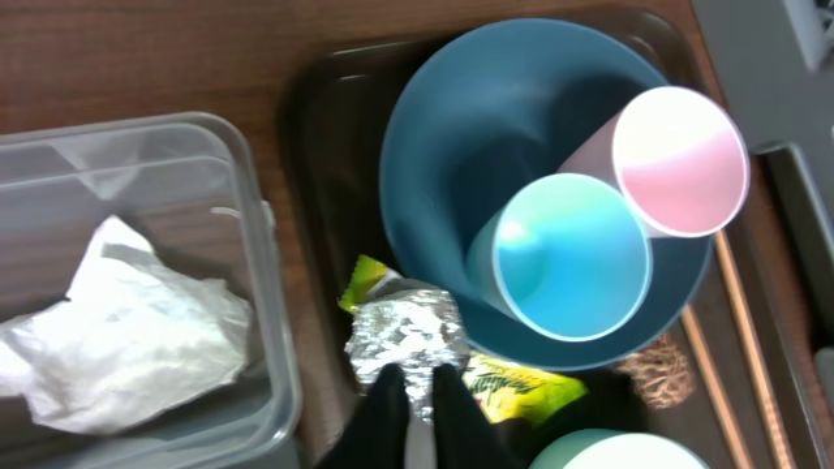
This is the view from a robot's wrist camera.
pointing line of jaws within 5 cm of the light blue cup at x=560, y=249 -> No
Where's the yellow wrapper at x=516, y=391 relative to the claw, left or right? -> right
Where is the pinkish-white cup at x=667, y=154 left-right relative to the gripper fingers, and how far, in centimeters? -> right 13
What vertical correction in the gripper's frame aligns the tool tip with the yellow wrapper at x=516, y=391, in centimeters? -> down 12
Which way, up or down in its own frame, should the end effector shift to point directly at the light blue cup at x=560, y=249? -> down
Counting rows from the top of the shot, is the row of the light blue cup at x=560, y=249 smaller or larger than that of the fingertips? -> Smaller
